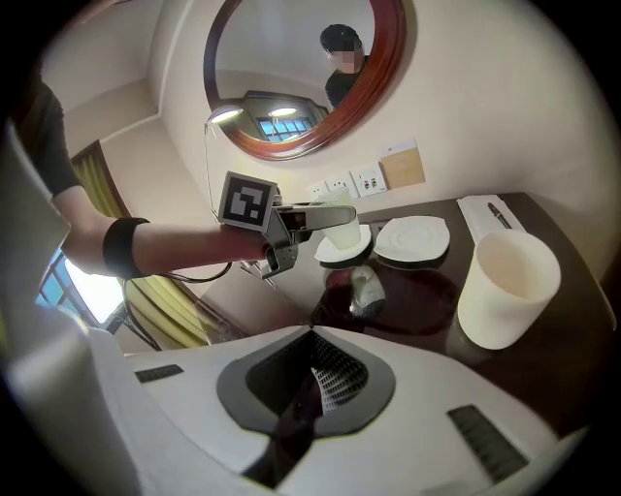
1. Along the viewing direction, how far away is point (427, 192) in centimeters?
32.6 cm
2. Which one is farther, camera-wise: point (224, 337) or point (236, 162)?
Point (236, 162)
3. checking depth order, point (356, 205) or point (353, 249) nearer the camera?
Point (353, 249)
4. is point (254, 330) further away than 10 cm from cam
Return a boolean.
True
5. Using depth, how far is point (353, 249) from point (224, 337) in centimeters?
37.2 cm
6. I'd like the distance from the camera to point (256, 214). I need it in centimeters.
16.9 cm
